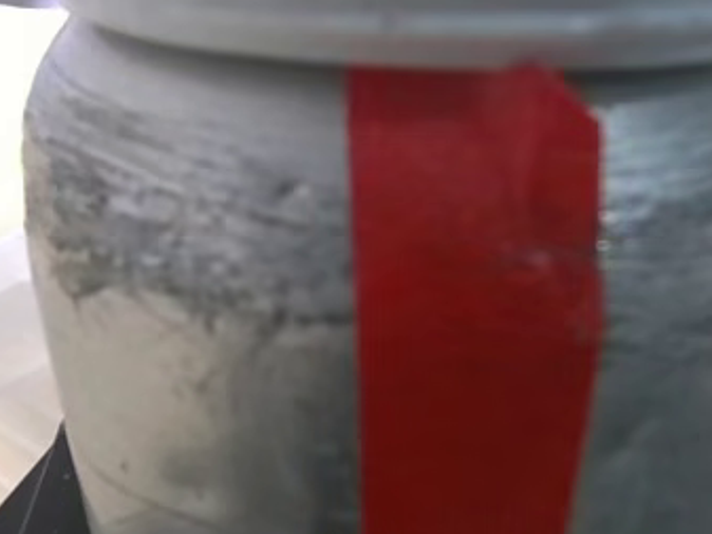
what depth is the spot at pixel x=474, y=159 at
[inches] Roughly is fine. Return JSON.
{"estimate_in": 2}
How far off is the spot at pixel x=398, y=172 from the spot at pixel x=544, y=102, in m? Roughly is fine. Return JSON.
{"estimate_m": 0.01}
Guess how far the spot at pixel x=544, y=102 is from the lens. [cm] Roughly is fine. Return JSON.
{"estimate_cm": 5}
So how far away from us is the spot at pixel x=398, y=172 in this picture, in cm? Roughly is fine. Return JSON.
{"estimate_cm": 5}
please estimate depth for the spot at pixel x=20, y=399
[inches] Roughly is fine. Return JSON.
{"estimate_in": 9}
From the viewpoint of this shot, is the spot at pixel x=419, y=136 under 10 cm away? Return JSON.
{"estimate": true}
